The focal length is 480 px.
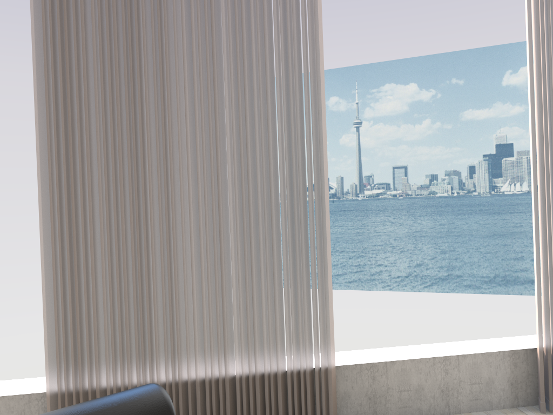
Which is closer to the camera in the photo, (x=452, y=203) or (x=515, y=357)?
(x=515, y=357)

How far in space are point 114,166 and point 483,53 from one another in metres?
30.9

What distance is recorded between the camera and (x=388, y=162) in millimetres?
30600

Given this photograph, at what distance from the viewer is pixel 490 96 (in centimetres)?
2834

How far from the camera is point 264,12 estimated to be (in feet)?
6.27

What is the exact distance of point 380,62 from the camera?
3063 cm

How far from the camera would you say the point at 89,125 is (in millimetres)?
1814

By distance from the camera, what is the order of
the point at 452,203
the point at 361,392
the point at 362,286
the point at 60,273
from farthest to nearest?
the point at 362,286
the point at 452,203
the point at 361,392
the point at 60,273

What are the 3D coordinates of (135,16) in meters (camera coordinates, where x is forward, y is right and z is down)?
(1.84, -0.54, -0.73)

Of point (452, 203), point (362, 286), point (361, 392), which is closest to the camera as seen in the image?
point (361, 392)

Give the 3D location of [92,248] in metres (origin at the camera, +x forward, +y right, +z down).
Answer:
(1.81, -0.70, 0.15)

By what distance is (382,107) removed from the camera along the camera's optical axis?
30.7 meters

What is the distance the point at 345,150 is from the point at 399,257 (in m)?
7.76

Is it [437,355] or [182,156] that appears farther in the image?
[437,355]

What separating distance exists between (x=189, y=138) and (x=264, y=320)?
30.7 inches

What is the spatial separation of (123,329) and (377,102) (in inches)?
1206

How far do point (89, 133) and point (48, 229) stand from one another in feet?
1.30

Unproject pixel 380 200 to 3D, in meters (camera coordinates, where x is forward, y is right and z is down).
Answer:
(30.82, 6.72, -0.43)

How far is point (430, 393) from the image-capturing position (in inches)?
82.7

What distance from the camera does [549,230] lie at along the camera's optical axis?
2.10m

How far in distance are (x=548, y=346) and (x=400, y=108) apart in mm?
29721

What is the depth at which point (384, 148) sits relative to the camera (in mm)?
30655

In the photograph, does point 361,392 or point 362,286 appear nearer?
point 361,392
